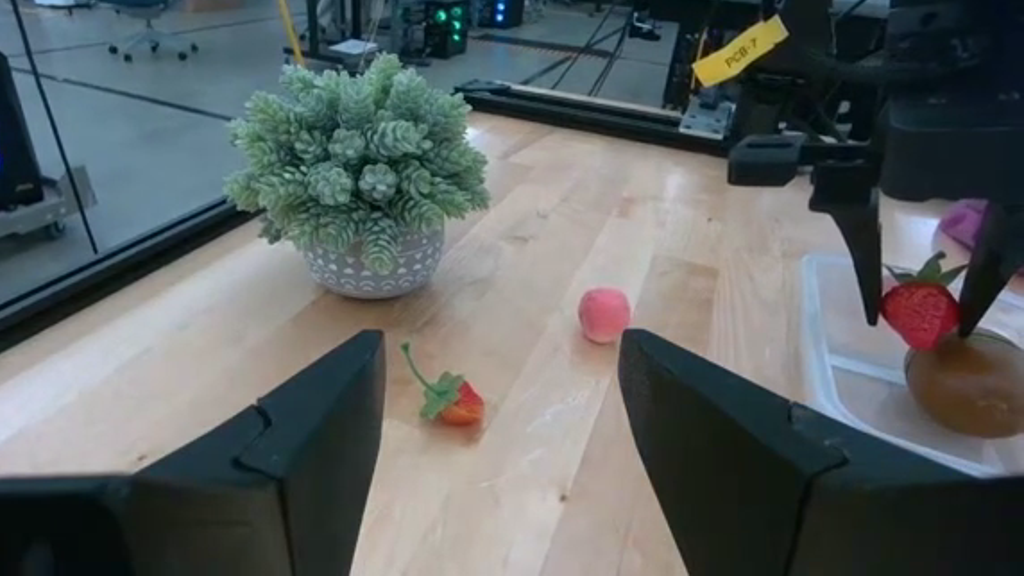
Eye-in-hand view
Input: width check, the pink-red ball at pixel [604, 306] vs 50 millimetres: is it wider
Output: no
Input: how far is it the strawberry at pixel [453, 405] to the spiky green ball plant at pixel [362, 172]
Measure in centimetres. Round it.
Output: Straight line: 13 centimetres.
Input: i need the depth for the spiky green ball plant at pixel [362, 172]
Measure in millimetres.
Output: 303 millimetres.
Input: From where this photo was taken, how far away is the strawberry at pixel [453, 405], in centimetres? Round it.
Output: Roughly 28 centimetres.
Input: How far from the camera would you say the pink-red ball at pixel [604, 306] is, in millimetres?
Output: Maybe 340 millimetres.
